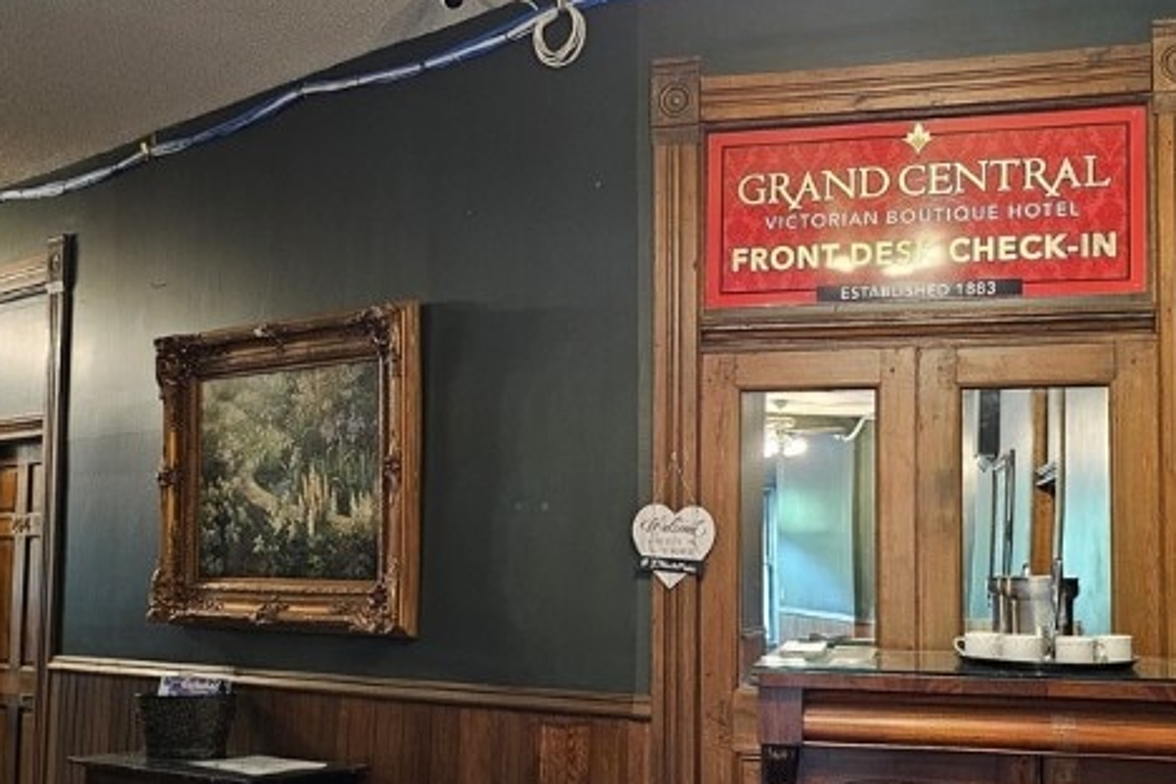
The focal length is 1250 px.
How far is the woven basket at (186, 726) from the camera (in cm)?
423.4
